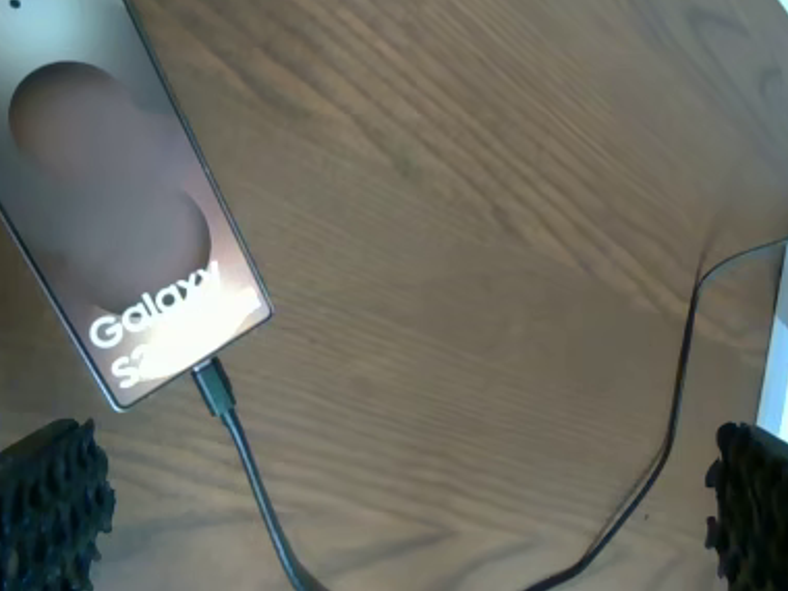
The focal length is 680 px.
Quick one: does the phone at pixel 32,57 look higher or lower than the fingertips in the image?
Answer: The phone at pixel 32,57 is higher in the image.
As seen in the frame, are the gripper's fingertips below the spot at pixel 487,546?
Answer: No.
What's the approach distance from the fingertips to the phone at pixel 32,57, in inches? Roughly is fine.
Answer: 7 inches along the approach axis.
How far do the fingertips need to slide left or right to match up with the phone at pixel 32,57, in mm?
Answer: About 143 millimeters left.
